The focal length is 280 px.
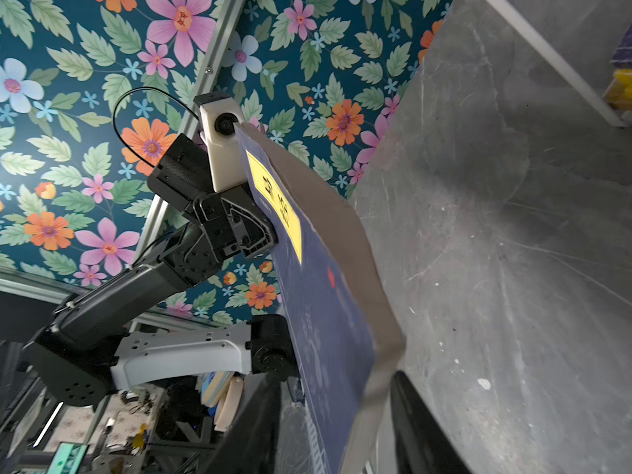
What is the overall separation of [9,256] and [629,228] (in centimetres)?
108.2

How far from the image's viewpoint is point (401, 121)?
0.592 metres

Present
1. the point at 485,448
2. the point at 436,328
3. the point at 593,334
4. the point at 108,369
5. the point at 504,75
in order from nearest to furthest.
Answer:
the point at 593,334
the point at 485,448
the point at 436,328
the point at 504,75
the point at 108,369

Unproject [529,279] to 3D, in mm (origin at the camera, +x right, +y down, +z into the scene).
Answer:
(211, 39, 272)

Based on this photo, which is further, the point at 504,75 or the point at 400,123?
the point at 400,123

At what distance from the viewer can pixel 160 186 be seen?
1.109 feet

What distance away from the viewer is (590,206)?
242mm

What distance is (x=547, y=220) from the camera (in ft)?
0.896

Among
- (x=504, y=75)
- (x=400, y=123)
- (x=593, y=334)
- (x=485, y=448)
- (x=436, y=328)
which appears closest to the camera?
(x=593, y=334)

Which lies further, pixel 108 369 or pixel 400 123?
pixel 400 123

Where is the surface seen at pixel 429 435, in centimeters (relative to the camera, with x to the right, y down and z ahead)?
(2.7, 4.4, 6.8)

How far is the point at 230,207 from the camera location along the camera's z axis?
0.910 feet

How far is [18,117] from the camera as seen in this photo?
59.8 centimetres

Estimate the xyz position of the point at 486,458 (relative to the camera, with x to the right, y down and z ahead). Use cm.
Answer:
(15.6, 19.0, 26.2)

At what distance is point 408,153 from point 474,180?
0.183m

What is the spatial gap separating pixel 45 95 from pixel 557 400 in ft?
2.985

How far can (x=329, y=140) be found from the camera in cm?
71.5

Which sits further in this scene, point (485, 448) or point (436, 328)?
point (436, 328)

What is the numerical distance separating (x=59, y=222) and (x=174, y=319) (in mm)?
350

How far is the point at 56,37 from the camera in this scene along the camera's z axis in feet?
1.819

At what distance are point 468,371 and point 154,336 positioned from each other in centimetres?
45.4

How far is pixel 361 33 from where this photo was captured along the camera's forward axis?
0.623 metres

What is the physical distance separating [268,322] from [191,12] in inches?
23.15
